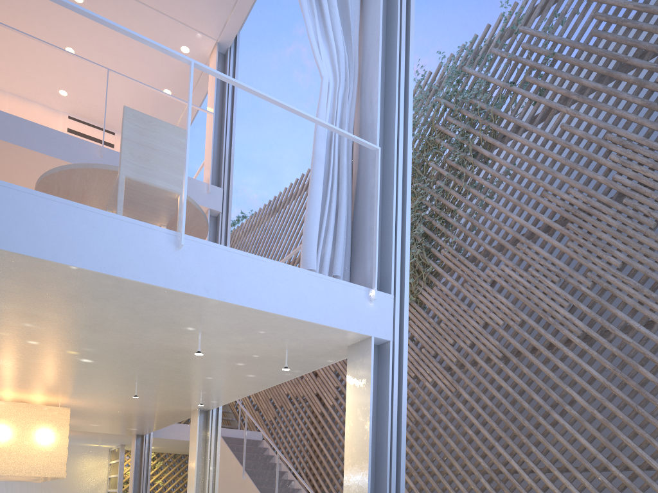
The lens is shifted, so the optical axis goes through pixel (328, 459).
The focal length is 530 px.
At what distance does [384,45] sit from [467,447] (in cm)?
234

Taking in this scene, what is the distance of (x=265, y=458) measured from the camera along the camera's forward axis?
545cm

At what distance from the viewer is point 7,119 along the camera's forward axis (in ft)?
9.46

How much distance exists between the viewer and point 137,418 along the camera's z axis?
3906mm

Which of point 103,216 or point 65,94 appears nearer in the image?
point 103,216

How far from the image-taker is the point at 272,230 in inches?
241

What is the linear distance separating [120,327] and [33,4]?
3.11 meters

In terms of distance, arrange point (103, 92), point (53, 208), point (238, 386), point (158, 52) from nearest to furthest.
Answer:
point (53, 208) < point (238, 386) < point (158, 52) < point (103, 92)

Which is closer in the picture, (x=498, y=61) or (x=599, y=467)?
(x=599, y=467)

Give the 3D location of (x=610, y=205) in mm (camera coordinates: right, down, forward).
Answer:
(1590, -1437, 2991)

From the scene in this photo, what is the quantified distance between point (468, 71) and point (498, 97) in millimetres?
369

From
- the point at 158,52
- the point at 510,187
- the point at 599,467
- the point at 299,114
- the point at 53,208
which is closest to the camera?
the point at 53,208

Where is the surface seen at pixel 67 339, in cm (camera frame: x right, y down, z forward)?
(-96, -44, 194)

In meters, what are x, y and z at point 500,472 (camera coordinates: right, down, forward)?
(1.14, 0.09, 3.51)

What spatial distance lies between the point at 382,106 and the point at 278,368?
1.06 m

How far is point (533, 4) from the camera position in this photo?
3563 millimetres

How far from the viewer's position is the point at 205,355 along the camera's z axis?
82.8 inches

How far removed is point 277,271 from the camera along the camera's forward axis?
63.6 inches

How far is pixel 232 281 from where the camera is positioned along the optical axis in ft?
5.04

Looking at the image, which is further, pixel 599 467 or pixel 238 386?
pixel 599 467

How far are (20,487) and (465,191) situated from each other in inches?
219

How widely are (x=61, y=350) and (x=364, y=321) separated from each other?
1.23m

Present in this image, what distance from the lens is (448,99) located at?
4.06 metres
